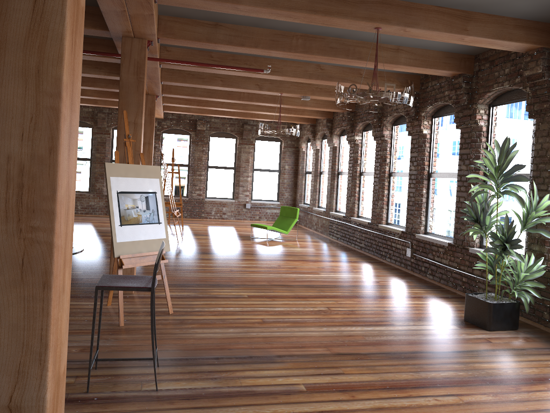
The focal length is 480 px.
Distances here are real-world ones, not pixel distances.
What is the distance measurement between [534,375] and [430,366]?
2.77 feet

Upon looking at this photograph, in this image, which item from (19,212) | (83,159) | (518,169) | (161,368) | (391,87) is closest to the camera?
(19,212)

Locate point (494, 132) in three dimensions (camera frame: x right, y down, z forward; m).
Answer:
(3.03, -0.72, 6.56)

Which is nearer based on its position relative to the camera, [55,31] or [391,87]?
[55,31]

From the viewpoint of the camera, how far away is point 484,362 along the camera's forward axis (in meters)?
4.18

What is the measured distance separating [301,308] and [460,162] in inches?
130

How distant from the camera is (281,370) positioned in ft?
12.3

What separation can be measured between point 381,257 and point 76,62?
838 centimetres

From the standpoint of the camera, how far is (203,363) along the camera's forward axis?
380 centimetres

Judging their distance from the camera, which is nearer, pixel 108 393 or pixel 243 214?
pixel 108 393

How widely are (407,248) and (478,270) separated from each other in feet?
6.07

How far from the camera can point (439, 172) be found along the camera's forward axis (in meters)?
7.83

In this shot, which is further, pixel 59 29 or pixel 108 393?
pixel 108 393

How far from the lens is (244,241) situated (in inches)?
427

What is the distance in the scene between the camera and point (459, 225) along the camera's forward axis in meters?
6.91

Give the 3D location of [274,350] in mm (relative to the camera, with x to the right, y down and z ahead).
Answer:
(-2, 1457, 4171)

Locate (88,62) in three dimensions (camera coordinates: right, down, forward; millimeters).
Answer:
(-3269, -2132, 8334)

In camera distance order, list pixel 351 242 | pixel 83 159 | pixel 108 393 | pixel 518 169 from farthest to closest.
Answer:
1. pixel 83 159
2. pixel 351 242
3. pixel 518 169
4. pixel 108 393

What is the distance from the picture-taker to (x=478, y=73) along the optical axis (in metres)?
6.59

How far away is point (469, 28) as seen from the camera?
5.04 meters

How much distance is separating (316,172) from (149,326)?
971cm

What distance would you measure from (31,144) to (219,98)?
9.05 m

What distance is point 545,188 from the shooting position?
17.6ft
